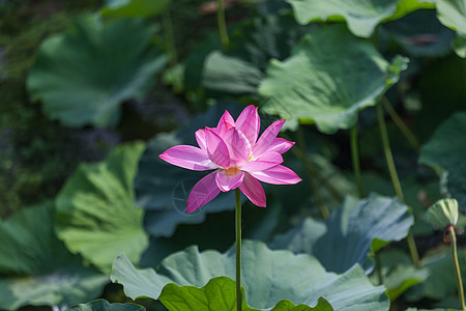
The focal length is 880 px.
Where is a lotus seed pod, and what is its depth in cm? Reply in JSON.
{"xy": [442, 214], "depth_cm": 138.9}
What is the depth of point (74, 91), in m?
2.425
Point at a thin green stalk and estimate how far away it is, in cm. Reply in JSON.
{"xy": [395, 177], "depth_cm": 189.2}
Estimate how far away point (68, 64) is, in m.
2.458
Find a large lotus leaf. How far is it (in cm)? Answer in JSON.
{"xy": [328, 80], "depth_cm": 177.9}
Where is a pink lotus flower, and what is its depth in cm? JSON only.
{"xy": [234, 159], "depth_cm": 119.4}
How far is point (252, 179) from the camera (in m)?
1.205
